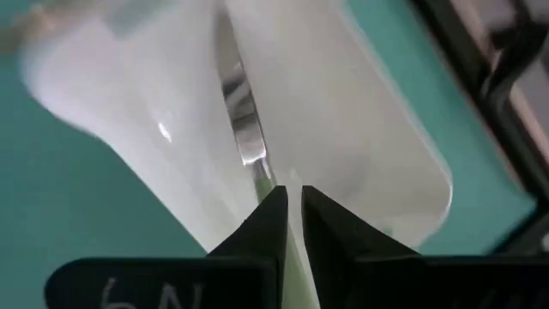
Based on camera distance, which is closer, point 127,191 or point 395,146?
point 127,191

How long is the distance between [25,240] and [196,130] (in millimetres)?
147

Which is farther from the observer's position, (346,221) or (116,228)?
(116,228)

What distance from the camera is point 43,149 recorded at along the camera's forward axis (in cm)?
19.8

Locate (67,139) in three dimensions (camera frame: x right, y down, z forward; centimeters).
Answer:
(-14.8, -0.9, 20.0)

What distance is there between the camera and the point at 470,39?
0.760 ft

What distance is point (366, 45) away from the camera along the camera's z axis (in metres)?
0.229

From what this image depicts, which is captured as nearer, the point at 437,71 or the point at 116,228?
the point at 116,228

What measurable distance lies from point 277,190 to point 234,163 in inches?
4.93

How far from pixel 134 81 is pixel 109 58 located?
0.022m

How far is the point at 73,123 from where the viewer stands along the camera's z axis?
20.0 cm

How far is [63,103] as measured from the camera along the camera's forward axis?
197mm

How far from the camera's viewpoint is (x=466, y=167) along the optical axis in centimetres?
25.4

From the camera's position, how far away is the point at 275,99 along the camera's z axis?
0.217 m

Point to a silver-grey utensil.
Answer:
(242,121)

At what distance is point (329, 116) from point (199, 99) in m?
0.103

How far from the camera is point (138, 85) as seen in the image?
0.204m

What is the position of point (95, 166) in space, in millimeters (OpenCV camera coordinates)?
(-131, 10, 205)
